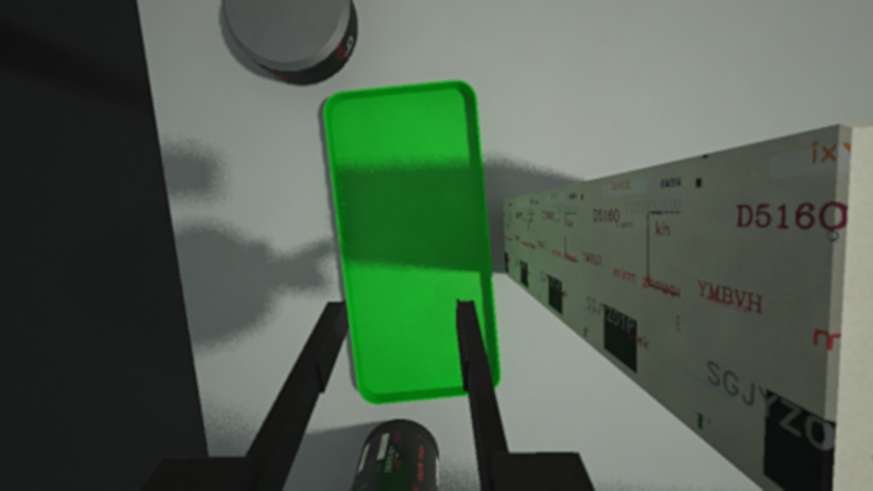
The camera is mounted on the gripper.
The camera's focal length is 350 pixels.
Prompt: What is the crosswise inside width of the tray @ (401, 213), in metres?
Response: 0.109 m

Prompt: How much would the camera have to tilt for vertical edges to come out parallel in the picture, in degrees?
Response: 85 deg

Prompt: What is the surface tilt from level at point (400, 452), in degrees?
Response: 90 deg

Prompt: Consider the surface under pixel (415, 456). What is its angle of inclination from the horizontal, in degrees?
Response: 90 deg

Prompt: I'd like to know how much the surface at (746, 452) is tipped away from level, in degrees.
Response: 90 deg

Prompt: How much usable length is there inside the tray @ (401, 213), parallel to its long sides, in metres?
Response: 0.235 m

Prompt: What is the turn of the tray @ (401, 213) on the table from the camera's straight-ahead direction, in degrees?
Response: 3 deg

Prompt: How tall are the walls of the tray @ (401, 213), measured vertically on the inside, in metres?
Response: 0.014 m

